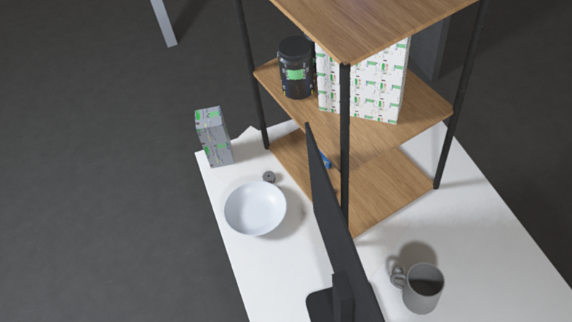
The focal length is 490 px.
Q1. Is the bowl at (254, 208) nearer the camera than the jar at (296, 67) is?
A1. no

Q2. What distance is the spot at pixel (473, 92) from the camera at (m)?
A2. ~2.76 m

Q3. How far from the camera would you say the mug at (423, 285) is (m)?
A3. ~1.20 m

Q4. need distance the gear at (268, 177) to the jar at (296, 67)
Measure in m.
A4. ~0.43 m

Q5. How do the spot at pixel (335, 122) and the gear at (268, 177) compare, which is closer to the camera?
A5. the spot at pixel (335, 122)

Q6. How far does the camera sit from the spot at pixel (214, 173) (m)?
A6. ~1.47 m

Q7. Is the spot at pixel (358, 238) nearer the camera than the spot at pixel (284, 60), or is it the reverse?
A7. the spot at pixel (284, 60)

